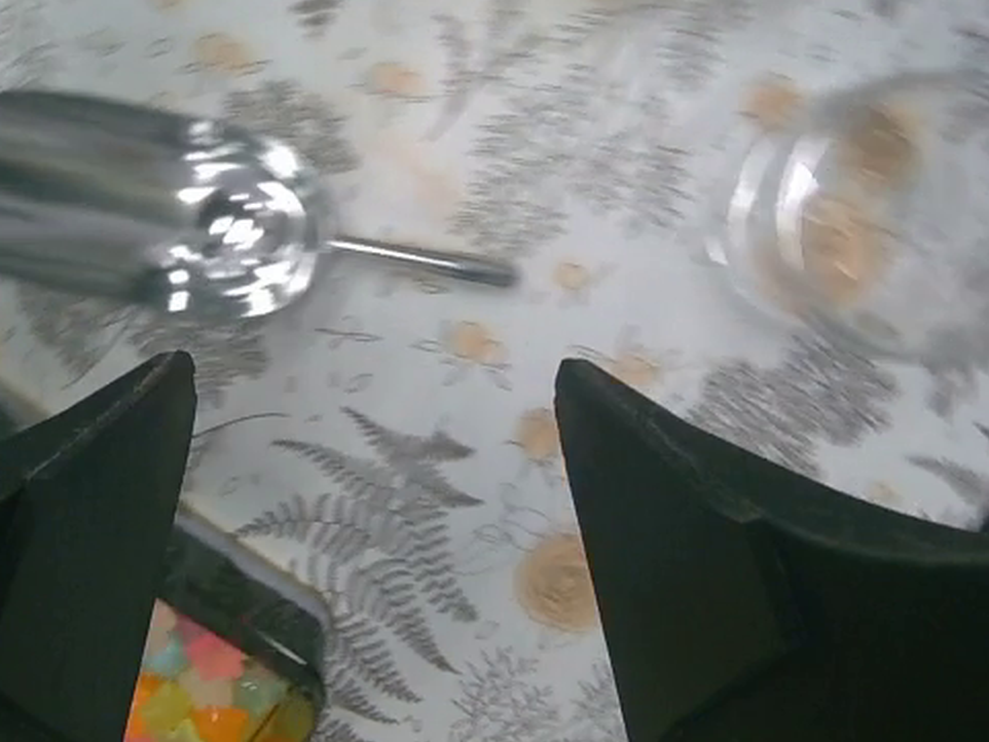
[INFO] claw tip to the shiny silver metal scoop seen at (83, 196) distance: 12 centimeters
